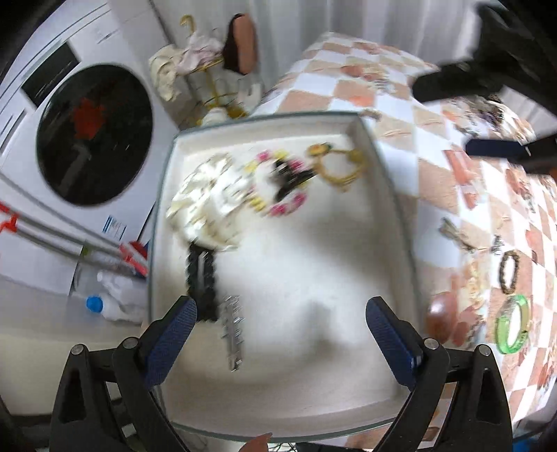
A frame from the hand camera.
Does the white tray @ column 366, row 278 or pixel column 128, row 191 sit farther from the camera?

Pixel column 128, row 191.

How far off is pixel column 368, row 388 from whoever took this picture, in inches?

Maybe 5 in.

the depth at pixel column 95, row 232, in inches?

Roughly 22 in.

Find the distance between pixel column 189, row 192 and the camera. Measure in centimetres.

Close to 17 cm.

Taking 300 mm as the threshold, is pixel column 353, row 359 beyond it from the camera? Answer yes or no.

no

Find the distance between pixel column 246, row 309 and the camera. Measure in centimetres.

I'd say 17 cm.

